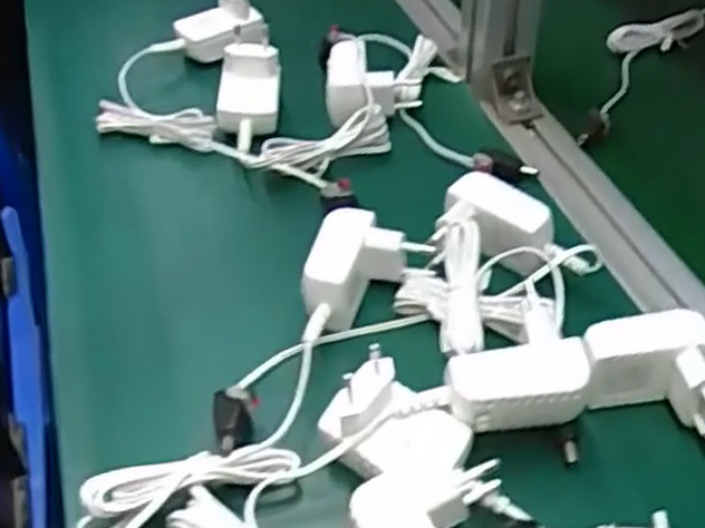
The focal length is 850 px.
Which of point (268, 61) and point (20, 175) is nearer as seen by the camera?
point (268, 61)

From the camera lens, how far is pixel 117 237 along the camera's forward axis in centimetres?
60.7

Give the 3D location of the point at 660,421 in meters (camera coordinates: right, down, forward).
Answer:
(0.144, 0.074, 0.394)

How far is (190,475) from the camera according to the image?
0.356 m

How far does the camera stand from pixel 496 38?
56.6 cm

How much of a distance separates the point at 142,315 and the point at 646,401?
1.236ft

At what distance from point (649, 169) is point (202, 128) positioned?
37.8 centimetres

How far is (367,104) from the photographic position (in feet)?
1.769

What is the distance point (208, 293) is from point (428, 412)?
28.3cm

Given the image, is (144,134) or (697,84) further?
(697,84)

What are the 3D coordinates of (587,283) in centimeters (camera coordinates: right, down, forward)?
(12.4, 1.0, 44.7)

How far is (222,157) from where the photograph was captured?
0.544 metres

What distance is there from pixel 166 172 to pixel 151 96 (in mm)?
113

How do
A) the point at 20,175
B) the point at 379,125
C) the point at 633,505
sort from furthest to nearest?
the point at 20,175
the point at 379,125
the point at 633,505

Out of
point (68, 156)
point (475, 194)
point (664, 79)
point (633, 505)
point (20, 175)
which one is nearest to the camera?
point (633, 505)

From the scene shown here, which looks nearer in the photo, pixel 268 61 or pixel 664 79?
pixel 268 61

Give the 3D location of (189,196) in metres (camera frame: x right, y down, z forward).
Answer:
(-0.110, -0.045, 0.570)

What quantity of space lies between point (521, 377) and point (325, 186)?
0.202 m

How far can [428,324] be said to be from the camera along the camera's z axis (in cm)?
43.8

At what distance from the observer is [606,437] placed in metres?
0.390

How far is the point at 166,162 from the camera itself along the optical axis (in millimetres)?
566

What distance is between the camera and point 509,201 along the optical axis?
1.496 ft

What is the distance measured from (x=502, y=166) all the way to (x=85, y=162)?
0.285 m
